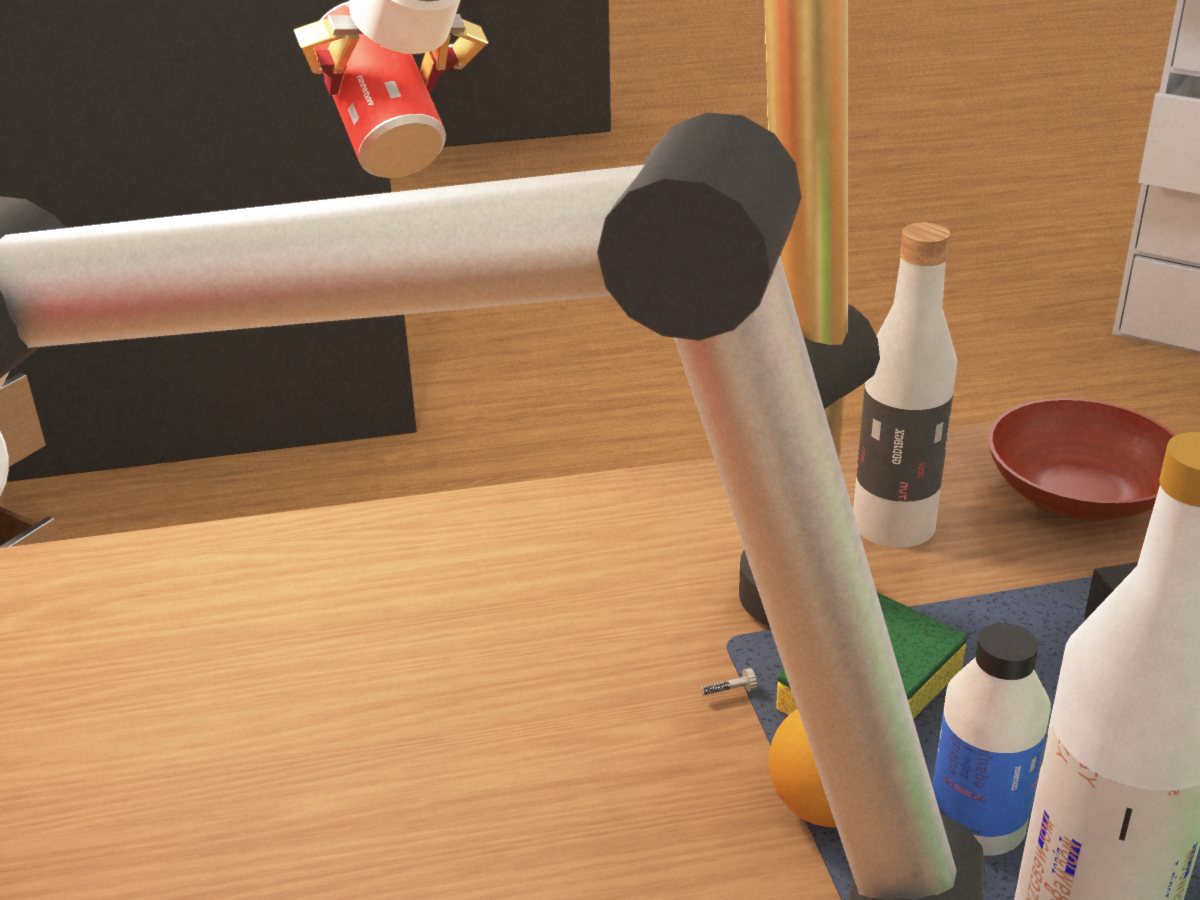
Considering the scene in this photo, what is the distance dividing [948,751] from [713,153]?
0.431 metres

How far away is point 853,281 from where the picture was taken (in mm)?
2833

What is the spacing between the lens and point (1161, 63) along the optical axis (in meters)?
3.906

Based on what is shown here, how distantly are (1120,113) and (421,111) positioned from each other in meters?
2.997

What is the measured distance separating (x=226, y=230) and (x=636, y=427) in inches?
74.99

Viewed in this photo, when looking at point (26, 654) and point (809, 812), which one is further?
point (26, 654)

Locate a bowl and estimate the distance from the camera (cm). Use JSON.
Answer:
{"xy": [1081, 456], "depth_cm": 111.2}

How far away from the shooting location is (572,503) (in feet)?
3.551

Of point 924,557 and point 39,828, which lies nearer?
point 39,828

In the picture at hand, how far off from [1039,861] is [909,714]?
18.0 centimetres

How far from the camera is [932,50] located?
13.260 ft

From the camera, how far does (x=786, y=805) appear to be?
800 millimetres

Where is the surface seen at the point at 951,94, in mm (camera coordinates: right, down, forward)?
(912, -922, 3733)

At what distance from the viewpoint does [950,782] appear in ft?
2.545

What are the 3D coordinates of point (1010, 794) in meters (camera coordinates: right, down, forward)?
(0.218, 0.183, 0.764)

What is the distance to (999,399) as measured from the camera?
2445 mm

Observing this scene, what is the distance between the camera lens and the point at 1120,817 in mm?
639
